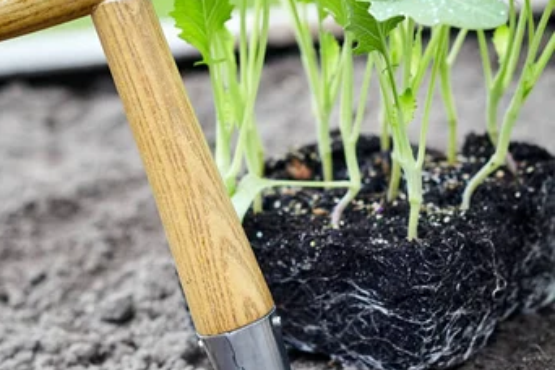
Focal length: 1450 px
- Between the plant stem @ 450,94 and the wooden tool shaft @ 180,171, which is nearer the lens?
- The wooden tool shaft, by the look of it.
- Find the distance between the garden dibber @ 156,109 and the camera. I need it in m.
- It's about 0.596 meters away.
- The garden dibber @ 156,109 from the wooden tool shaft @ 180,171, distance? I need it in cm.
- 2.7 centimeters or so.
